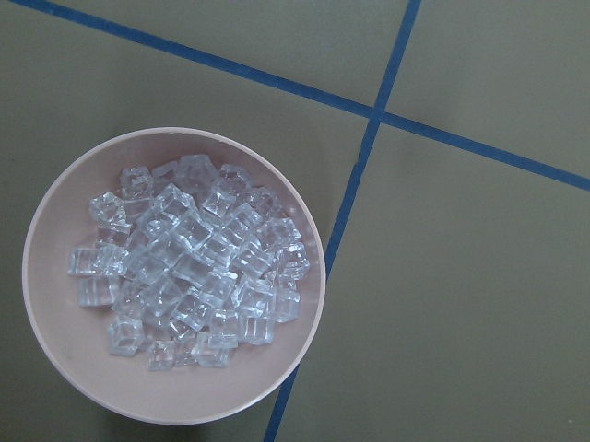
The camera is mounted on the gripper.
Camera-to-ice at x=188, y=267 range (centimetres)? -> 32.5cm from the camera.
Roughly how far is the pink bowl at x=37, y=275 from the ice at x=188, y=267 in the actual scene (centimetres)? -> Looks like 10.1cm.
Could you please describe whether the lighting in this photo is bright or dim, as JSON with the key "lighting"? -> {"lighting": "dim"}
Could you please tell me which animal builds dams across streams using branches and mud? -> Beavers build dams across streams using branches and mud.
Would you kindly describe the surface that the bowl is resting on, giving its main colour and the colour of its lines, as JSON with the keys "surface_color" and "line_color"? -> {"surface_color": "grey", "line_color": "blue"}
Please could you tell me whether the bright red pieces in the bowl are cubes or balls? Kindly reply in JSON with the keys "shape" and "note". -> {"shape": "cubes", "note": "The pieces are clear and colourless, not bright red."}
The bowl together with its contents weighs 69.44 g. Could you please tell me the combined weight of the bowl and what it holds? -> 69.44 g
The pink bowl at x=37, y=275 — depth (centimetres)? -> Somewhere near 29.3cm.
